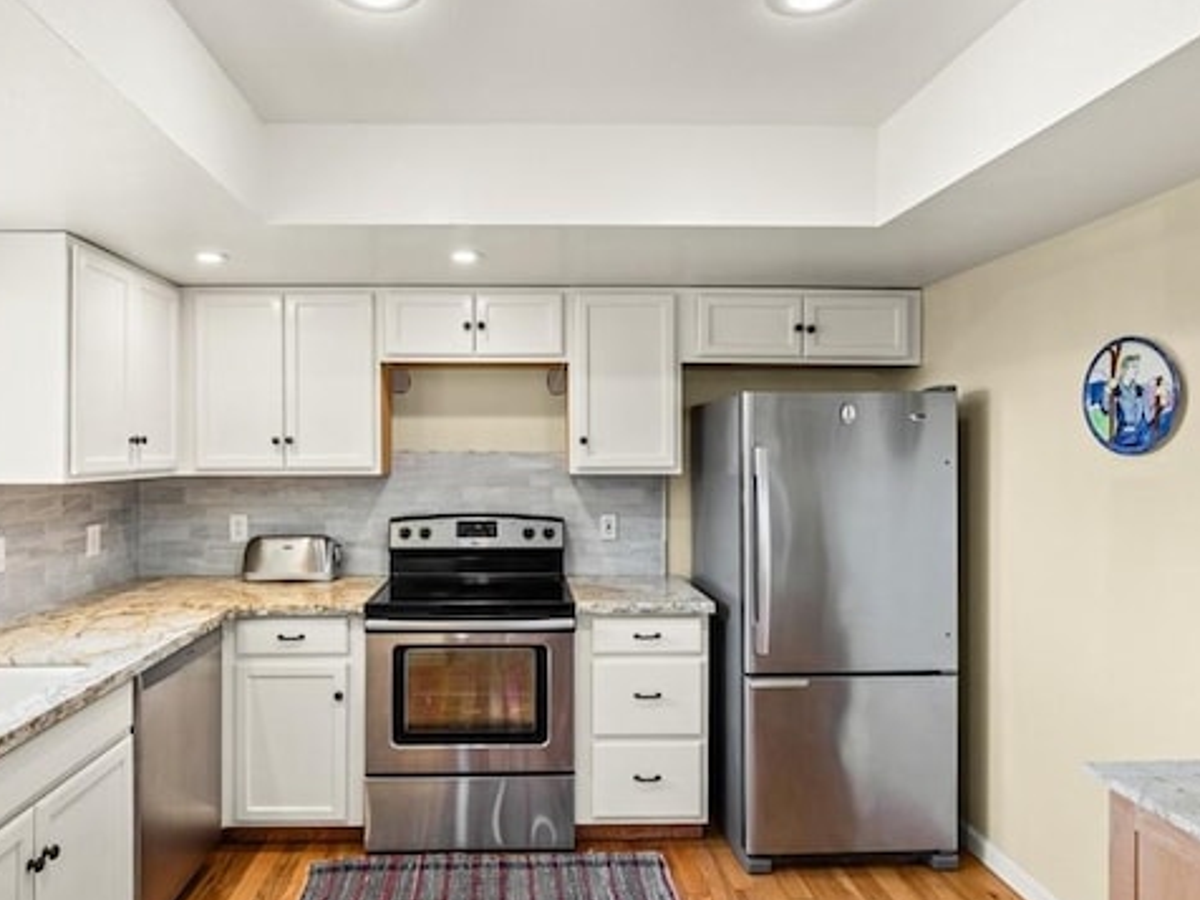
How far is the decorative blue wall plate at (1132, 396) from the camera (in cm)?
223.8
